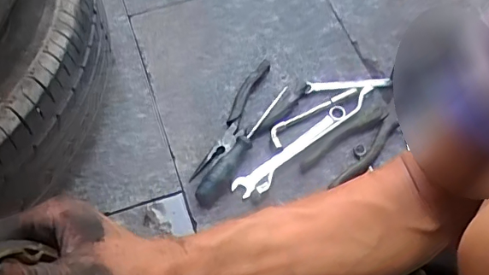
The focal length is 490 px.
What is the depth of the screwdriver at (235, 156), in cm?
63.3
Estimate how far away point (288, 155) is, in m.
0.629
